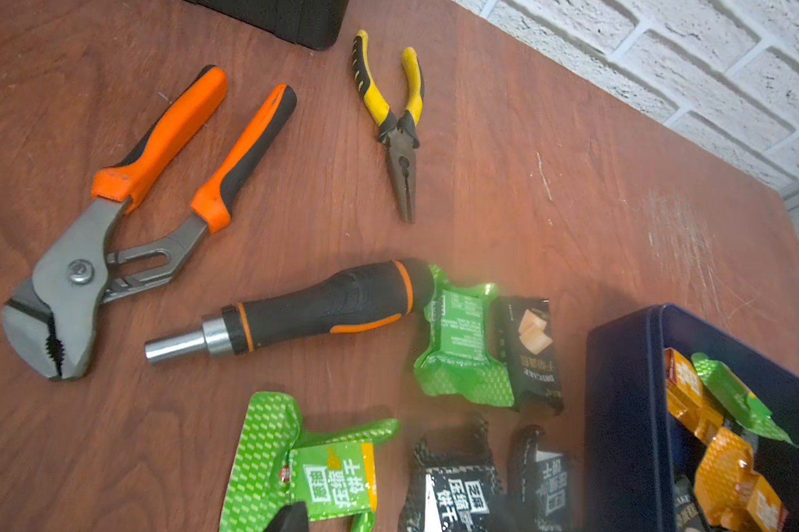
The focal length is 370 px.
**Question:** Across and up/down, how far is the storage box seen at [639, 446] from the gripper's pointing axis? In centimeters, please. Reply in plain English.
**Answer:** To line the gripper up with the storage box seen at [639, 446] in its own frame, it should move 15.2 cm right and 9.6 cm down.

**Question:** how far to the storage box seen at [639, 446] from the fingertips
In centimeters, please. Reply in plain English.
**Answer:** The Euclidean distance from the gripper fingertips to the storage box seen at [639, 446] is 21.1 cm.

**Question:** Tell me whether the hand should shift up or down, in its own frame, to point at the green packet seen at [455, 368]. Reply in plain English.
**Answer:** For pointing at the green packet seen at [455, 368], the required vertical shift in the tool frame is down.

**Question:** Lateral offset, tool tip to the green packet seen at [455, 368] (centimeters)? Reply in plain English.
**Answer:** With respect to the gripper tips, the lateral displacement of the green packet seen at [455, 368] is 3.3 cm right.

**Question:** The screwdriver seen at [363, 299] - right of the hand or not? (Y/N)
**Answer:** N

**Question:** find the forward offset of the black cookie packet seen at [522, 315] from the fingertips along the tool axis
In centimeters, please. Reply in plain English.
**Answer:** Along where the gripper points, the separation between its tips and the black cookie packet seen at [522, 315] is 17.3 cm.

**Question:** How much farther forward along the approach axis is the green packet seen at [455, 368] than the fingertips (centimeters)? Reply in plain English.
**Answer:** The fingertips would draw level with the green packet seen at [455, 368] after a forward move of 12.3 cm.

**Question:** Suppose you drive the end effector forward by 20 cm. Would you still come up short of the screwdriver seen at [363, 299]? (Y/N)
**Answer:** N

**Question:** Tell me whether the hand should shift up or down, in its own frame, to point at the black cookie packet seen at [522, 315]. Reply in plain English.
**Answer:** In the tool frame, the vertical direction toward the black cookie packet seen at [522, 315] is down.

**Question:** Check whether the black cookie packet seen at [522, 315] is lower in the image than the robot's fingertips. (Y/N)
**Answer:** N.

